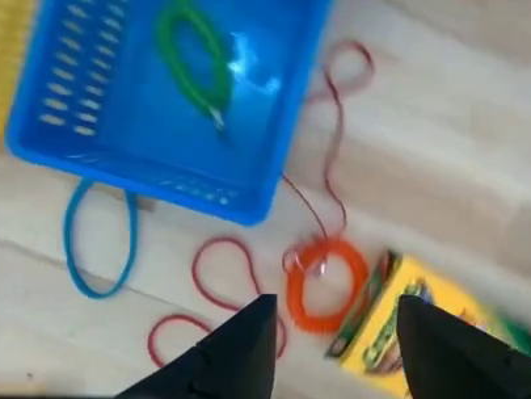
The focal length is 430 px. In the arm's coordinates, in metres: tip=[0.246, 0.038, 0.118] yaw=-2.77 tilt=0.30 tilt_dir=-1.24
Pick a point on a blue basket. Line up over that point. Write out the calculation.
Blue basket: at (106, 124)
Where the gripper would land: (314, 256)
Error right in the picture ≈ -0.112 m
Error up in the picture ≈ 0.073 m
Picture right, in the arm's axes = (cos(yaw), sin(yaw)) = (cos(-2.77), sin(-2.77)) = (-0.932, -0.363)
Picture up, in the arm's axes = (-sin(yaw), cos(yaw)) = (0.363, -0.932)
Move = error right × picture right + error up × picture up = -0.112 × (-0.932, -0.363) + 0.073 × (0.363, -0.932) = (0.131, -0.027) m
Target = tip + move = (0.246, 0.038) + (0.131, -0.027) = (0.377, 0.011) m
Length of the move = √(0.131² + (-0.027)²) = 0.134 m
Lined up before the move (within 0.02 m)? 0.134 ≥ 0.02, so no
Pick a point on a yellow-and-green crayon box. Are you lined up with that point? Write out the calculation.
Yellow-and-green crayon box: at (366, 347)
Where the gripper would land: (314, 256)
Error right in the picture ≈ 0.029 m
Error up in the picture ≈ -0.050 m
Picture right, in the arm's axes = (cos(yaw), sin(yaw)) = (cos(-2.77), sin(-2.77)) = (-0.932, -0.363)
Picture up, in the arm's axes = (-sin(yaw), cos(yaw)) = (0.363, -0.932)
Move = error right × picture right + error up × picture up = 0.029 × (-0.932, -0.363) + (-0.050) × (0.363, -0.932) = (-0.045, 0.036) m
Target = tip + move = (0.246, 0.038) + (-0.045, 0.036) = (0.201, 0.074) m
Length of the move = √((-0.045)² + 0.036²) = 0.058 m
Lined up (within 0.02 m)? 0.058 ≥ 0.02, so no
